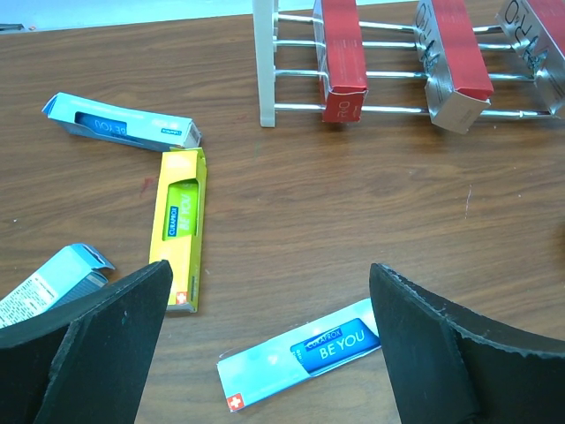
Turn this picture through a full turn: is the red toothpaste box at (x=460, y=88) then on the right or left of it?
Right
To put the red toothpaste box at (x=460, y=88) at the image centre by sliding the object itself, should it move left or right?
Left
